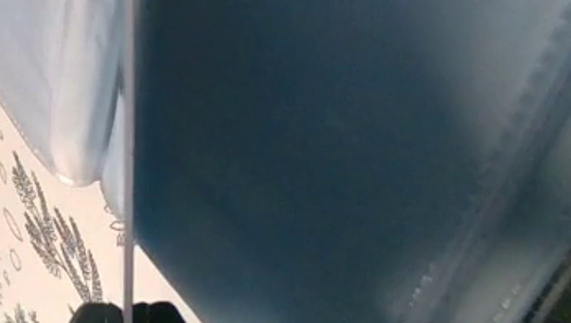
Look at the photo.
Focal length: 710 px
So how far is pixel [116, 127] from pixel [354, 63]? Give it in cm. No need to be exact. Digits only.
5
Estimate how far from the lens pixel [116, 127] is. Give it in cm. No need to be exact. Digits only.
12
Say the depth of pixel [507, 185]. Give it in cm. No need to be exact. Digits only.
7
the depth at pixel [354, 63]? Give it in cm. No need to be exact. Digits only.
8
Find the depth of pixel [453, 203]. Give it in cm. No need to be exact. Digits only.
8
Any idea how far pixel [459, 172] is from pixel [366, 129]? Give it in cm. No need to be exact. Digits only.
1
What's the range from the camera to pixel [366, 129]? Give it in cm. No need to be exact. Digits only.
8
